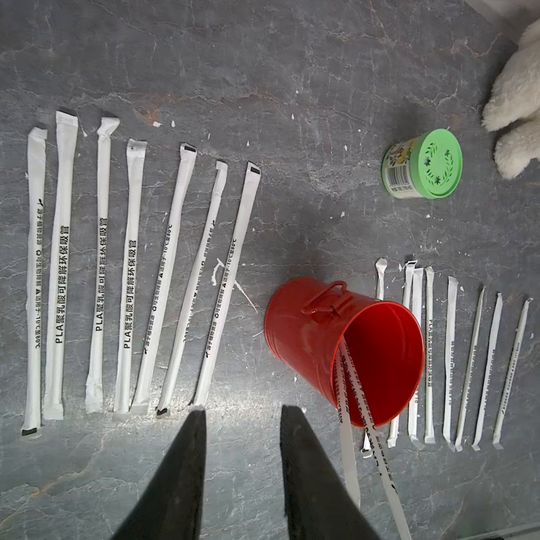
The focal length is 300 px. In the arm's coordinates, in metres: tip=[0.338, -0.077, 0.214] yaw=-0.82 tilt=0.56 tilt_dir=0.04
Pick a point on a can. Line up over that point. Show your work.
Can: at (422, 166)
Going straight down, the gripper lands at: (163, 307)
Error right in the image ≈ 0.257 m
Error up in the image ≈ 0.128 m
Image right, in the arm's axes = (cos(yaw), sin(yaw)) = (cos(-0.82), sin(-0.82)) = (0.682, -0.731)
Image up, in the arm's axes = (-sin(yaw), cos(yaw)) = (0.731, 0.682)
Move = error right * image right + error up * image up = 0.257 * (0.682, -0.731) + 0.128 * (0.731, 0.682) = (0.269, -0.101) m
Goal = tip + move = (0.338, -0.077) + (0.269, -0.101) = (0.607, -0.178) m
Length of the move = sqrt(0.269^2 + (-0.101)^2) = 0.287 m
Already lined up (within 0.02 m)? 0.287 >= 0.02, so no
